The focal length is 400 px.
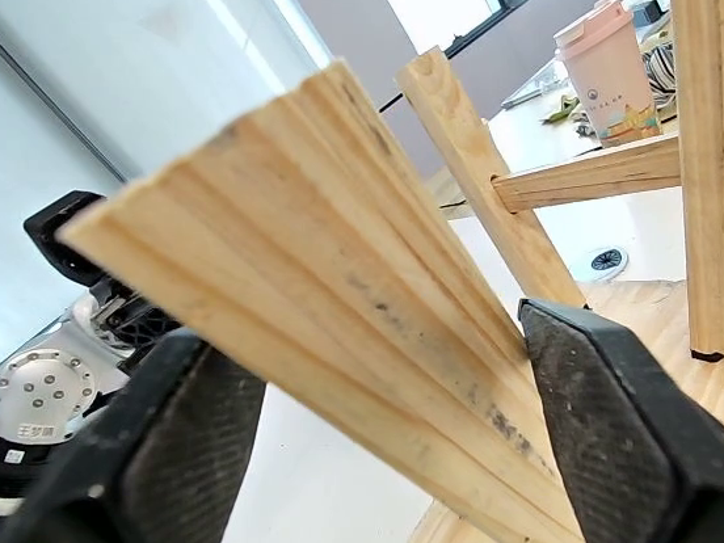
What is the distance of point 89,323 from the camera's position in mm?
275

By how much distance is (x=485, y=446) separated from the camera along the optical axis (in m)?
0.086

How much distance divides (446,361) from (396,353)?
0.013 meters

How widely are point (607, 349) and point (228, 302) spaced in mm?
60

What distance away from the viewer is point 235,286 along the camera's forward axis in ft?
0.203

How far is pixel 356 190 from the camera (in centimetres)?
7.6

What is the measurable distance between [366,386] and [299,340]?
0.60 inches

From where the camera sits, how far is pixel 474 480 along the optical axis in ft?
0.280

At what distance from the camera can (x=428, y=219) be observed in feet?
0.283

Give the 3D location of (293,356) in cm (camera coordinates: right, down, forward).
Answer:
(-1.1, 1.4, 6.5)

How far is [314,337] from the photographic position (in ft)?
0.221

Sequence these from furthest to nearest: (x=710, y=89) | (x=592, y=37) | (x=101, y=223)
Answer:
(x=592, y=37) → (x=710, y=89) → (x=101, y=223)

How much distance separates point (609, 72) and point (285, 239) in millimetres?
560

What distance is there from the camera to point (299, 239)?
2.67 inches

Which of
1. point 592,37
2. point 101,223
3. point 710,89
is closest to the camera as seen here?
point 101,223

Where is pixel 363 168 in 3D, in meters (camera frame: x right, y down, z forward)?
(0.001, -0.020, 0.078)

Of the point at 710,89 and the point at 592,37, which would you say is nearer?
the point at 710,89

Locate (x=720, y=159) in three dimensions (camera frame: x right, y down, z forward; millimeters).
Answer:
(128, -40, 136)

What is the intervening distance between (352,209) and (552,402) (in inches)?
2.15

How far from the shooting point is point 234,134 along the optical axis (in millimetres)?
64

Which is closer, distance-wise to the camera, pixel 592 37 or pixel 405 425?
pixel 405 425

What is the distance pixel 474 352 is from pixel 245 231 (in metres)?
0.054

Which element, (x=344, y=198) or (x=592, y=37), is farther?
(x=592, y=37)
